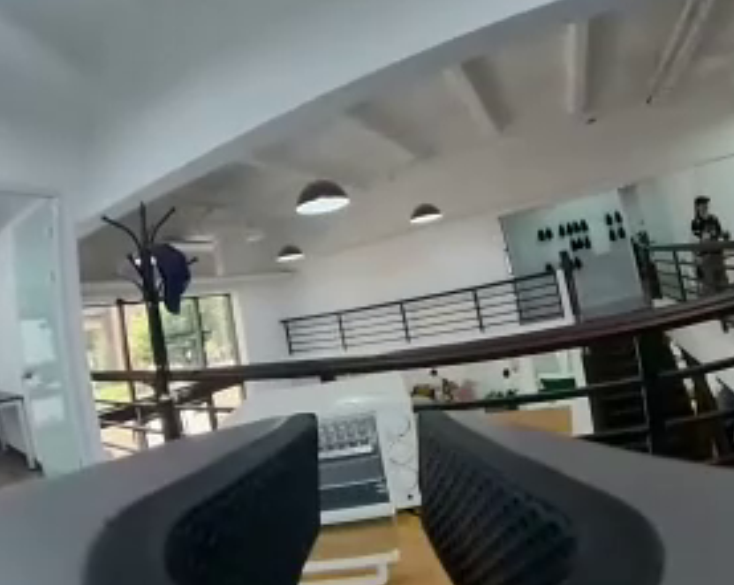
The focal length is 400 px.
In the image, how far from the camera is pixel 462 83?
173.44 inches

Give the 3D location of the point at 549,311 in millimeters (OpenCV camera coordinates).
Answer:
(3024, 370, 6337)

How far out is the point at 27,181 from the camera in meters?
2.22

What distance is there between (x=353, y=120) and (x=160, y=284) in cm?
407.0

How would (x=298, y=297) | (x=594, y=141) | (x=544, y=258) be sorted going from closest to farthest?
1. (x=594, y=141)
2. (x=544, y=258)
3. (x=298, y=297)

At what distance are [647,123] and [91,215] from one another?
24.165 feet

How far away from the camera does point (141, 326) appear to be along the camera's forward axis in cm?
620.8

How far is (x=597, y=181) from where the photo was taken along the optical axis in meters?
5.67

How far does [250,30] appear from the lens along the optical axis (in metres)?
1.77

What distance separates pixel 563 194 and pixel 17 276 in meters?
7.06

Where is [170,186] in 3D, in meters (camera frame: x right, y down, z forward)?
(-1.244, -0.640, 2.297)

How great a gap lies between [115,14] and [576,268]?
6.97 m

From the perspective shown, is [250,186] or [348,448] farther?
[250,186]

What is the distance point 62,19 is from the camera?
2.02 m

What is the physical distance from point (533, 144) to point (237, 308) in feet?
20.86

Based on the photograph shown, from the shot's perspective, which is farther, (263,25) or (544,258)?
(544,258)

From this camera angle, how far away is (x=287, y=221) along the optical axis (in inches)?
299.91

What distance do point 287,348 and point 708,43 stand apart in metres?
9.12

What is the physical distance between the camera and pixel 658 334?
116.2cm

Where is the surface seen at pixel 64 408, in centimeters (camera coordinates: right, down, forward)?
(-216.0, 91.9, 249.7)

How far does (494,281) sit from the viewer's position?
6581 mm

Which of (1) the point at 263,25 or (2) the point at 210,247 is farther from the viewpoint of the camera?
(2) the point at 210,247

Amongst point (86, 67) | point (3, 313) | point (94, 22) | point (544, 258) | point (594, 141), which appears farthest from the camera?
point (544, 258)
